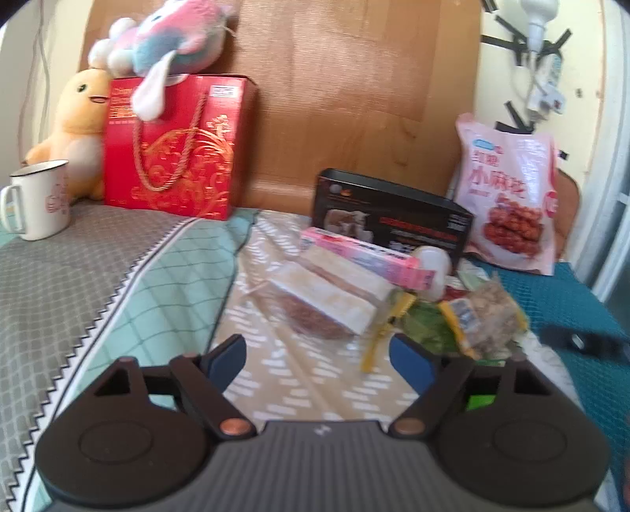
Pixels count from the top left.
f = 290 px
What's the distance from my viewpoint to the spot at pixel x=454, y=395 in mm? Format: JSON
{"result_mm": 70}
Of the spot at pixel x=87, y=371 and the spot at pixel x=154, y=153, which lies nearer to the camera? Format: JSON
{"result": "spot at pixel x=87, y=371"}
Compare the spot at pixel x=191, y=190 with the spot at pixel x=217, y=243: which one is closer to the camera? Format: JSON
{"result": "spot at pixel x=217, y=243"}
Tell me the distance from the viewpoint to the spot at pixel x=516, y=52. (in mm) Format: JSON
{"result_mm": 357}
Distance of the spot at pixel x=417, y=231 from the lens in mm? Format: JSON
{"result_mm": 344}
